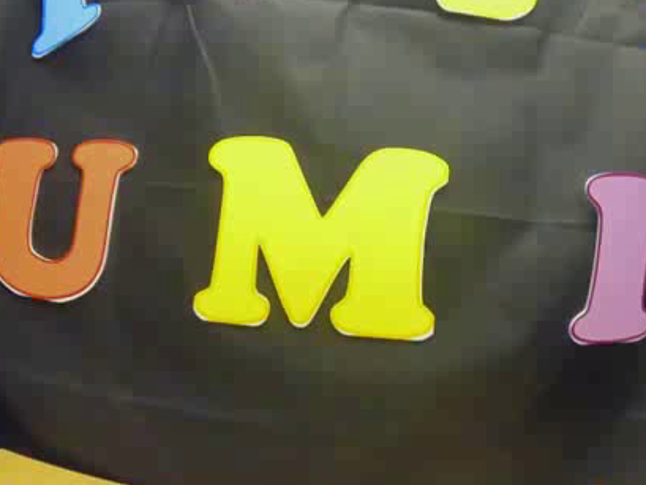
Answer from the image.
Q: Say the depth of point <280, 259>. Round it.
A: I'd estimate 33 inches.
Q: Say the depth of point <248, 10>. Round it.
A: I'd estimate 33 inches.
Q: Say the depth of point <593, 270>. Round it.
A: I'd estimate 31 inches.
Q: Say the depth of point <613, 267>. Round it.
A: I'd estimate 31 inches.
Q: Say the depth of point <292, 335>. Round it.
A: I'd estimate 32 inches.
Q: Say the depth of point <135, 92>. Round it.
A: I'd estimate 34 inches.
